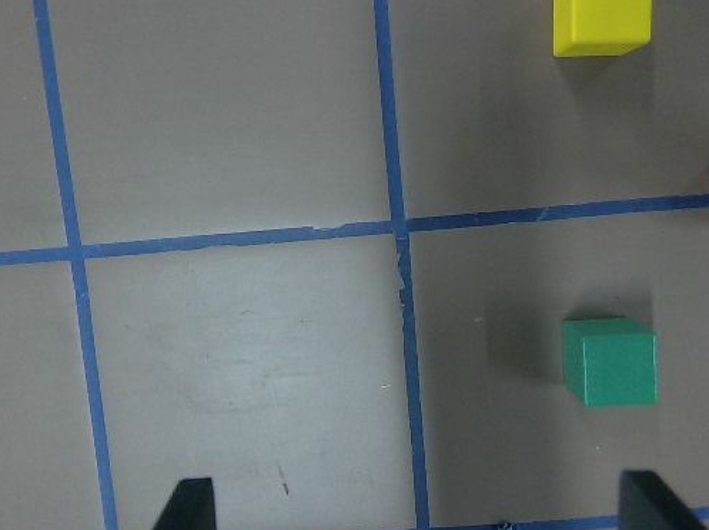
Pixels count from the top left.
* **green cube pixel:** (x=612, y=361)
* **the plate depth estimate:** Not in this picture.
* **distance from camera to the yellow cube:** 408 mm.
